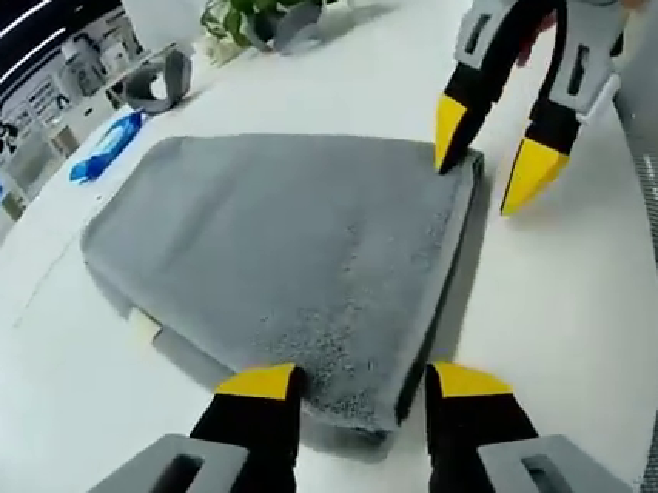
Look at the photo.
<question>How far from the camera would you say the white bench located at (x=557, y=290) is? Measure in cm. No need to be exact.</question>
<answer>Estimated at 13 centimetres.</answer>
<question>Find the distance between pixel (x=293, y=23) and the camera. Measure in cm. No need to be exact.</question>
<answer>Roughly 46 centimetres.</answer>
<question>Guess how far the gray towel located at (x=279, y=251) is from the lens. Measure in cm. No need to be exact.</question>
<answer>Roughly 18 centimetres from the viewpoint.</answer>
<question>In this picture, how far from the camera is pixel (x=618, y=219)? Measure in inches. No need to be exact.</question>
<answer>Approximately 5 inches.</answer>
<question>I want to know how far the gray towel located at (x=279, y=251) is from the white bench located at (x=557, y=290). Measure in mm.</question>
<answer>Around 147 millimetres, point to point.</answer>
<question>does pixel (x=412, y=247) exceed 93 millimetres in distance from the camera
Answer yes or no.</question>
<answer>yes</answer>
